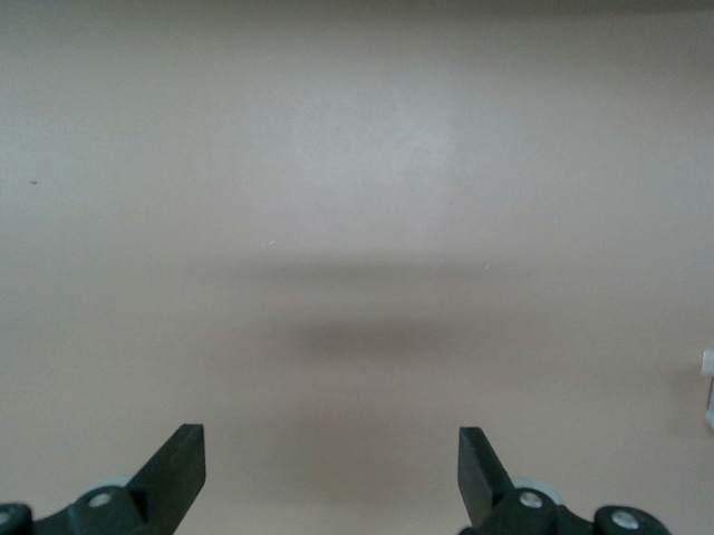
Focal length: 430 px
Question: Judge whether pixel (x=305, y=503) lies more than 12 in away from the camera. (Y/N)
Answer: Y

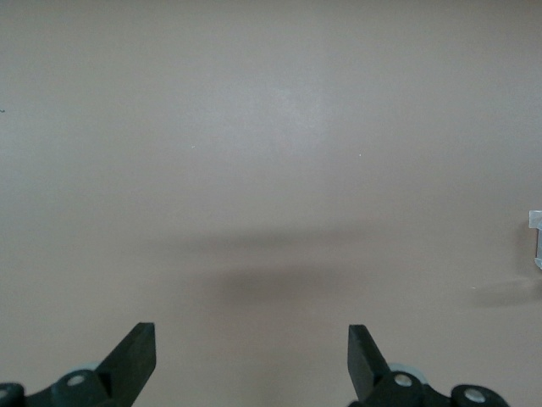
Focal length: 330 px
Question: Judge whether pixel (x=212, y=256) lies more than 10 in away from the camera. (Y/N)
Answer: Y

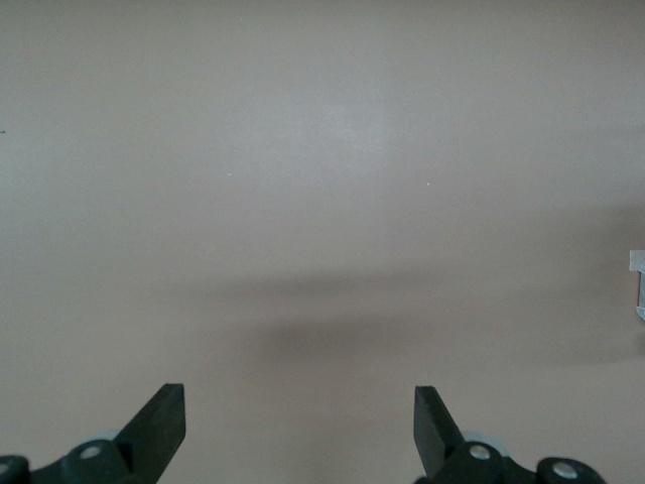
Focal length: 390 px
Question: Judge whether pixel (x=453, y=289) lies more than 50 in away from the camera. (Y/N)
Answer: N

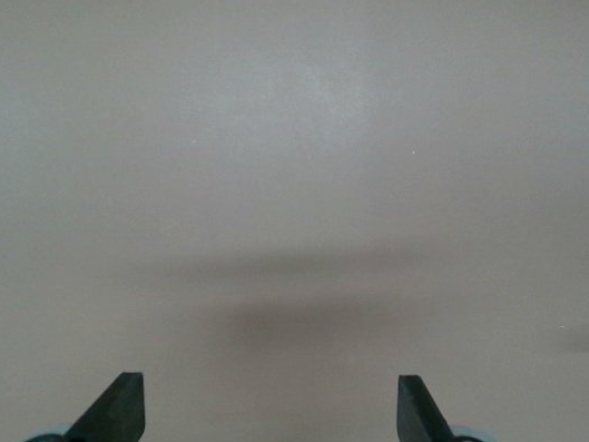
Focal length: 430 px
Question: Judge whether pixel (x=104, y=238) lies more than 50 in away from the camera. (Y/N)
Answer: N

